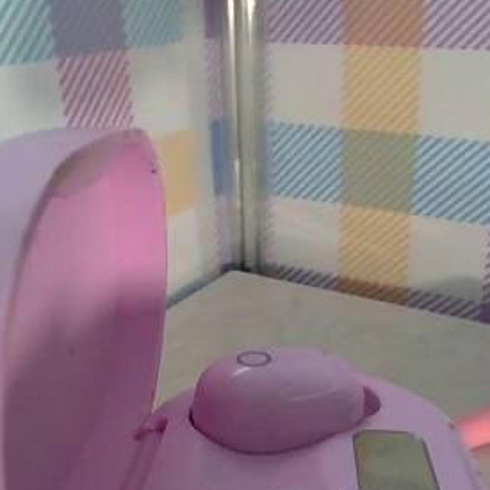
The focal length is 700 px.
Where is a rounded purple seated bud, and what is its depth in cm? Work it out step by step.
Pixel: (273, 400)
Endpoints: (193, 401), (364, 401)
Size in pixels = 364 - 193 = 171 px
Physical size ≈ 2.1 cm
Distance = focal length * physical size / size in pixels = 700 * 2.1 / 171 = 8.6 cm
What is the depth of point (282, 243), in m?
0.876
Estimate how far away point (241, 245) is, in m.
0.874
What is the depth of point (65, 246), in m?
0.073
